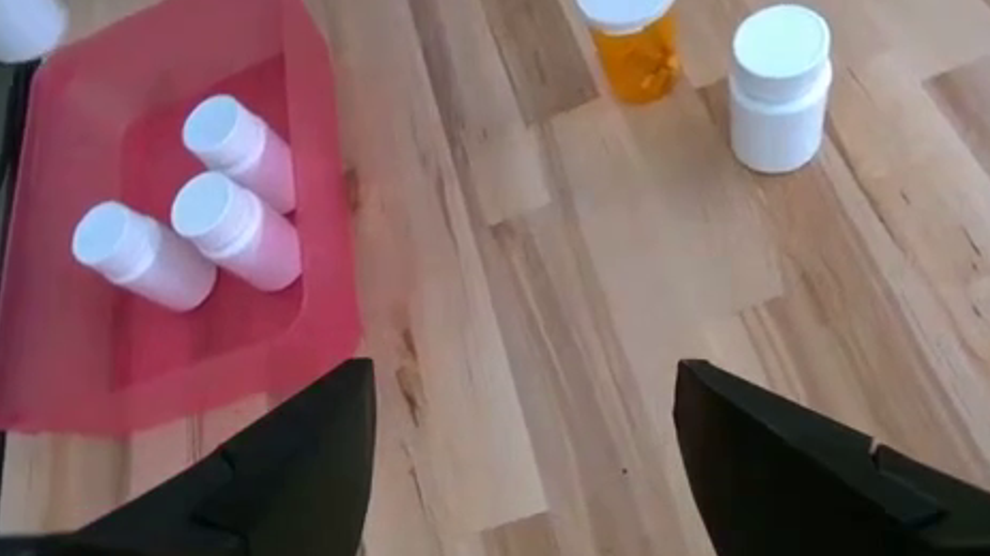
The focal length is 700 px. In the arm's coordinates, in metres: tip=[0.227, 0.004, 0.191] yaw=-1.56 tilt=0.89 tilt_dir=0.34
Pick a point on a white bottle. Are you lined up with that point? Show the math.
White bottle: pixel (783, 69)
Where the gripper would land if it went straight down: (685, 524)
Error right in the image ≈ 0.065 m
Error up in the image ≈ 0.154 m
Image right, in the arm's axes = (cos(yaw), sin(yaw)) = (cos(-1.56), sin(-1.56)) = (0.011, -1.000)
Image up, in the arm's axes = (-sin(yaw), cos(yaw)) = (1.000, 0.011)
Move = error right × image right + error up × image up = 0.065 × (0.011, -1.000) + 0.154 × (1.000, 0.011) = (0.155, -0.063) m
Target = tip + move = (0.227, 0.004) + (0.155, -0.063) = (0.382, -0.059) m
Distance to move = √(0.155² + (-0.063)²) = 0.167 m
Lined up (within 0.02 m)? 0.167 ≥ 0.02, so no
